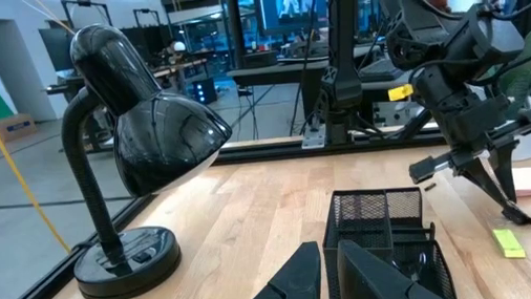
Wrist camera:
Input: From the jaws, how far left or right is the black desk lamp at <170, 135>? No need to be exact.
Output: 0.13m to the left.
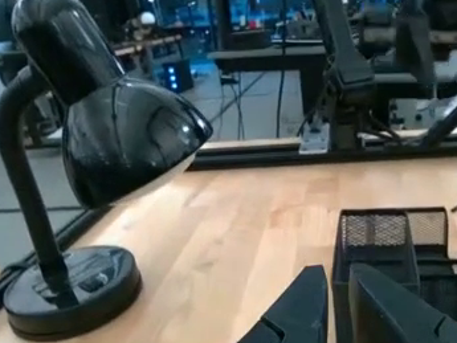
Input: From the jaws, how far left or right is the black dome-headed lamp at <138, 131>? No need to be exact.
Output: 0.13m to the left.
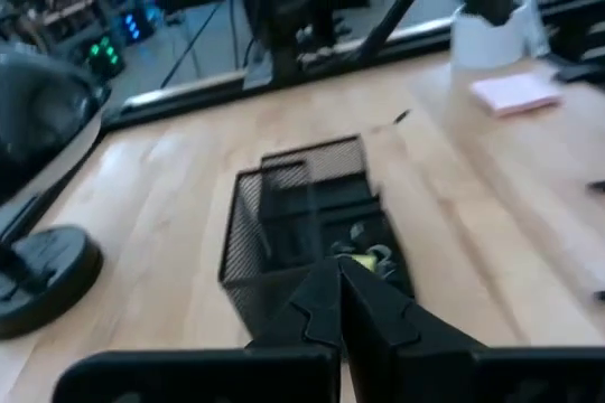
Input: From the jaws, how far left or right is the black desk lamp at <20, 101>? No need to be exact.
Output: 0.20m to the left.
